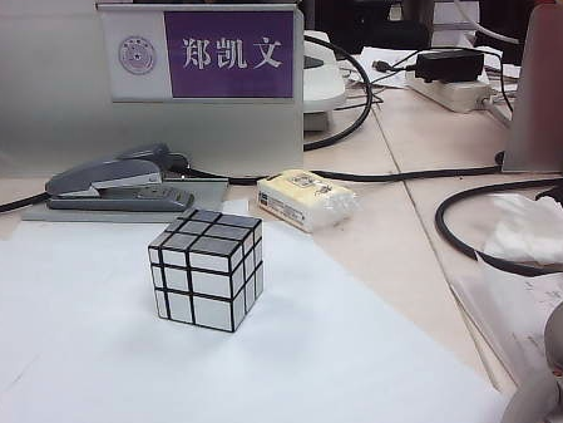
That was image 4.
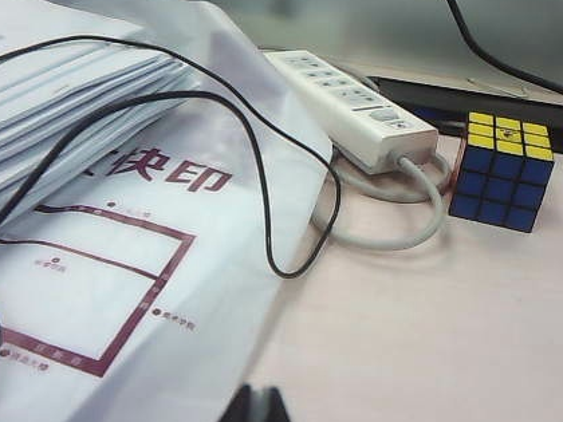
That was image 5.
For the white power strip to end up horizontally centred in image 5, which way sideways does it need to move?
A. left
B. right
A
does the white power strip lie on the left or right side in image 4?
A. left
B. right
B
